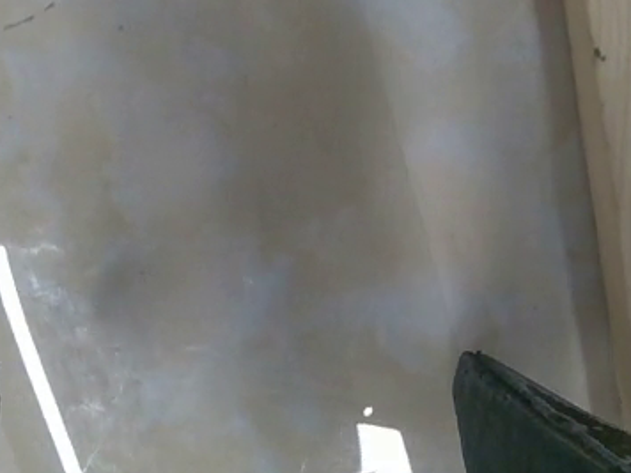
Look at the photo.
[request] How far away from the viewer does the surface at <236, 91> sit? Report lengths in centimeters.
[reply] approximately 15.0 cm
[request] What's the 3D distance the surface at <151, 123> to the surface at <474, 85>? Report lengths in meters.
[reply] approximately 0.063 m
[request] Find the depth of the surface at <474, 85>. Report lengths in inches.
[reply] approximately 5.6 in
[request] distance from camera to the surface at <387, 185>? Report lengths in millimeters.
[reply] approximately 149 mm
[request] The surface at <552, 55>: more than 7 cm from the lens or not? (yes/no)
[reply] yes
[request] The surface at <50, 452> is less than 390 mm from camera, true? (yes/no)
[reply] yes
